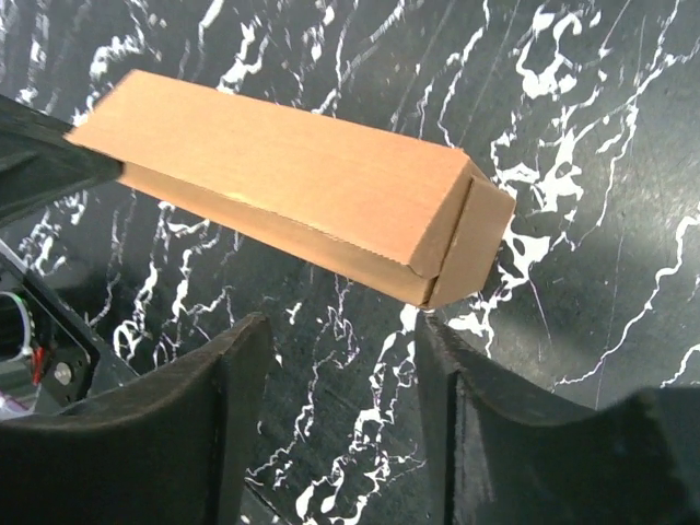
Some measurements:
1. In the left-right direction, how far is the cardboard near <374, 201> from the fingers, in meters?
0.012 m right
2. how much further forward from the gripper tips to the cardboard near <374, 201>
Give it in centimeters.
3.7 cm
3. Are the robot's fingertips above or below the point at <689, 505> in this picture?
above
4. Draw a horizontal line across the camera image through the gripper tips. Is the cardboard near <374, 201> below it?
no
